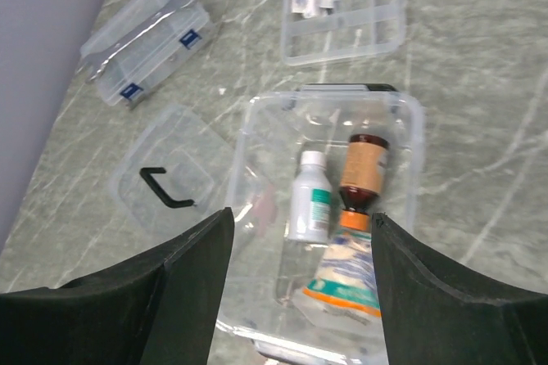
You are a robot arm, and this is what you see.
### To make the white bottle seen at (310,200)'s bounding box enclose the lid seen at (183,142) as well, do you extend it on the left or right side?
Options: right | left
left

### If rows were numbered upward starting from the bottom edge, which of the white bottle seen at (310,200) or the lid seen at (183,142) would be in a lower-numbered row?
Options: the lid | the white bottle
the white bottle

### Treating the image as a 2D array with row 0 at the bottom, is the lid seen at (183,142) in a lower-numbered row than the white bottle seen at (310,200)?
Options: no | yes
no

### If I tell a helper to swap the lid seen at (183,142) with the white bottle seen at (310,200), in which direction would they carry the white bottle seen at (310,200) across the image, left or right?
Options: right | left
left

